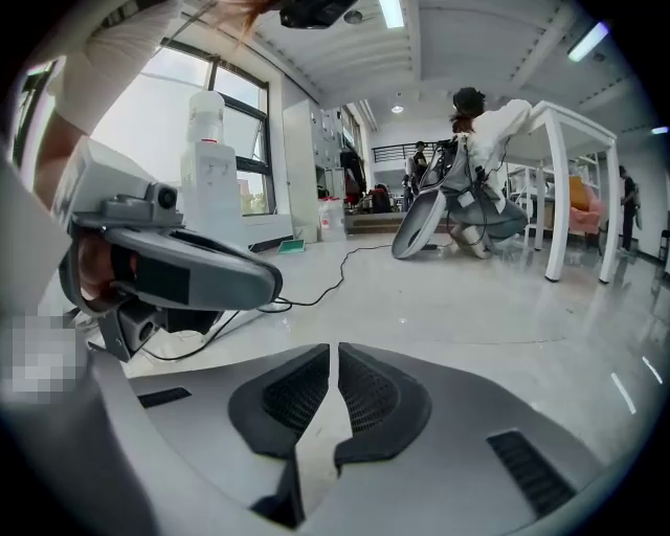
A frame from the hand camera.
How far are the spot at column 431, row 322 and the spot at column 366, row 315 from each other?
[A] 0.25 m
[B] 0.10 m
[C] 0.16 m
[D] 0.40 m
C
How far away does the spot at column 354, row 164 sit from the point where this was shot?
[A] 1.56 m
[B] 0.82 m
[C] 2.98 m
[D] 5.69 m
C
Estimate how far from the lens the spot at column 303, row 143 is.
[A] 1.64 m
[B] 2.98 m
A
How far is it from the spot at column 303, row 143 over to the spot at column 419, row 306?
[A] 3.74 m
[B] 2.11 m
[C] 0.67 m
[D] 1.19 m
B
